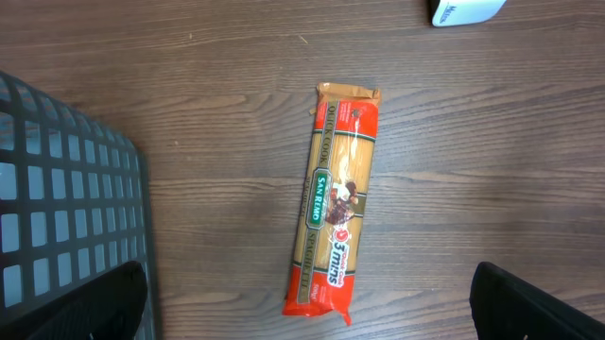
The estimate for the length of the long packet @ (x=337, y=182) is 311 mm.
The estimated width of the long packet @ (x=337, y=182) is 84 mm.
